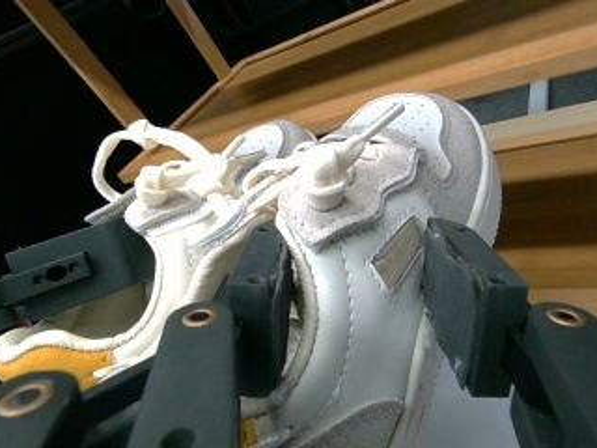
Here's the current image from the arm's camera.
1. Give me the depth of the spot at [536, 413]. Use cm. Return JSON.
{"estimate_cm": 6.3}
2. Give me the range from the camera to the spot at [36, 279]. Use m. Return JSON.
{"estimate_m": 0.128}
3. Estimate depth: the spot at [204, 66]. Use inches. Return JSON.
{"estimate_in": 62.3}
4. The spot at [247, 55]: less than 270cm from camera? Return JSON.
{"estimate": true}
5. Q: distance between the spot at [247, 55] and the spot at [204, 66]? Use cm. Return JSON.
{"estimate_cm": 18.3}
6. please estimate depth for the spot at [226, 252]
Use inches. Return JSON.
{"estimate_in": 4.9}
